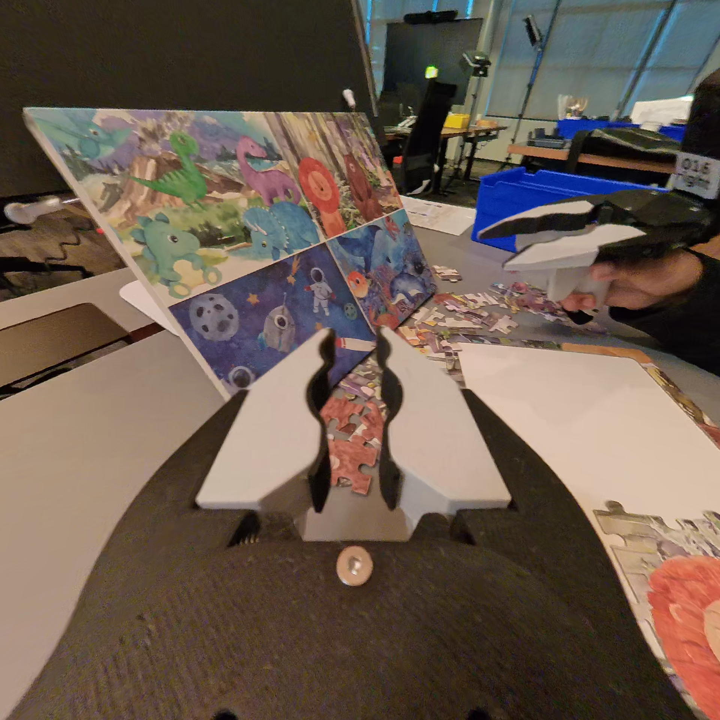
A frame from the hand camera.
The spot at <272, 188> is more remote from the camera than the spot at <403, 503> by 17 centimeters.
From the viewpoint of this photo, the spot at <113, 211> is 17 centimeters away.
By my estimate, the spot at <214, 59> is 24 centimeters from the camera.
From the camera's viewpoint, the farther of the spot at <626, 528> and the spot at <639, 407> is the spot at <639, 407>.
The spot at <206, 119> sits 21 centimeters from the camera.
The distance separating the spot at <626, 528> and the spot at <113, 211> is roughly 36 centimeters.
